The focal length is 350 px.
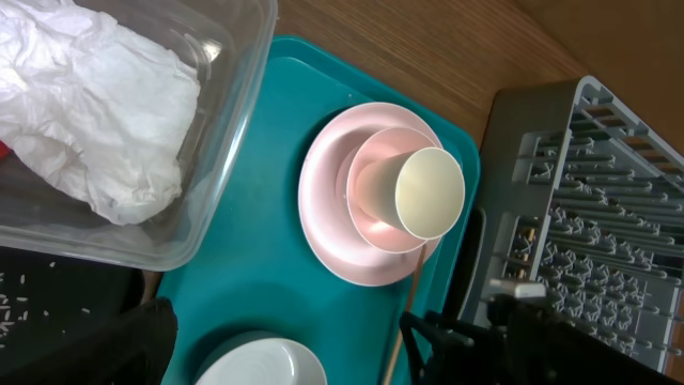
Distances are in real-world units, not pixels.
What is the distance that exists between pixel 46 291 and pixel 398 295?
317 millimetres

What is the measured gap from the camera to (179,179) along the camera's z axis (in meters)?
0.269

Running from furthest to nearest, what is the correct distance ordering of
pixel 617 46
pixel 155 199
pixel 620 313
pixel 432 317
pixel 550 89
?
pixel 620 313, pixel 617 46, pixel 550 89, pixel 432 317, pixel 155 199

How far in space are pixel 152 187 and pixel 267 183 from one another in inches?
3.82

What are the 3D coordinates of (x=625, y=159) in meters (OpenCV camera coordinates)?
(0.356, -0.043, 0.433)

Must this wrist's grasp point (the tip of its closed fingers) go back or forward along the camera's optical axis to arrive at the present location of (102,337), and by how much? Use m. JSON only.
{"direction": "back", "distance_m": 0.027}

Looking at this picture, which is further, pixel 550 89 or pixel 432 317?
pixel 550 89

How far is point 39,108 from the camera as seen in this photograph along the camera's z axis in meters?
0.214

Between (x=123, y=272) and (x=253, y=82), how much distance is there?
183 mm

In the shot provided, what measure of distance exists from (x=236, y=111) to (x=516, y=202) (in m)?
0.323

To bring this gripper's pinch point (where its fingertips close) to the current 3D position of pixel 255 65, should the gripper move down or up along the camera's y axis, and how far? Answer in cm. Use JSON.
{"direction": "up", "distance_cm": 11.0}

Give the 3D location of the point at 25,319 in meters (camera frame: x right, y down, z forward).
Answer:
(-0.223, 0.088, 0.241)

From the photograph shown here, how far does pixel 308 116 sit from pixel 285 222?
104mm

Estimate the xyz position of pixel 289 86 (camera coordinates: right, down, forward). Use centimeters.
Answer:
(-5.1, -10.0, 32.4)

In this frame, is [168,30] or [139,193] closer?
[139,193]

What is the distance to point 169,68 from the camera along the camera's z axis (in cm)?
24.7

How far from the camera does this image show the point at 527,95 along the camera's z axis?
0.421 meters

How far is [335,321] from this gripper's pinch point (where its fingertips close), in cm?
28.3

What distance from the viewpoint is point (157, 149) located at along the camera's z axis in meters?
0.255

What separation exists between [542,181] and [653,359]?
382 millimetres

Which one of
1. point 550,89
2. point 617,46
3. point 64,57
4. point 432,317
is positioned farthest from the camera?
point 617,46

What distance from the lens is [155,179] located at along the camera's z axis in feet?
0.836

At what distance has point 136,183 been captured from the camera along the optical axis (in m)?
0.244

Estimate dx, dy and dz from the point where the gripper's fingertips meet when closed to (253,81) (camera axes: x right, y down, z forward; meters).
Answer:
(-0.053, -0.101, 0.112)

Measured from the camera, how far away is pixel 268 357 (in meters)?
0.324

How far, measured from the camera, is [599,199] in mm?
437

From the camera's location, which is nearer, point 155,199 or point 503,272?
point 155,199
